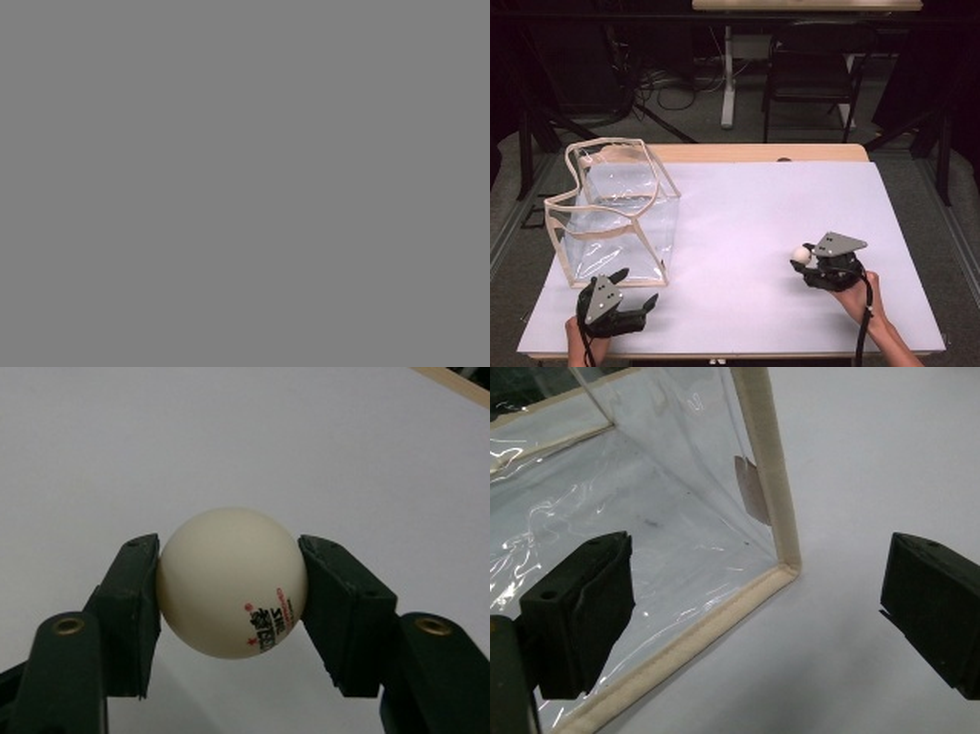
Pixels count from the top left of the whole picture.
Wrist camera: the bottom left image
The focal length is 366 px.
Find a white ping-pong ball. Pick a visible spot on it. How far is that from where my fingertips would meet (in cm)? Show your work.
Where the fingertips would meet: at (227, 563), depth ≈ 11.2 cm
White ping-pong ball: at (232, 593), depth ≈ 7.7 cm
Ahead = object depth - fingertip depth = 7.7 - 11.2 = -3.5 cm
Right of the fingertips ≈ -0.2 cm
Down from the fingertips ≈ 0.4 cm
Total distance = sqrt(ahead^2 + right^2 + down^2) = sqrt((-3.5)^2 + (-0.2)^2 + 0.4^2) = 3.5 cm
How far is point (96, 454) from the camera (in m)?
0.215
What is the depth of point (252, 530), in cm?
8.5
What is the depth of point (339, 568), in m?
0.080
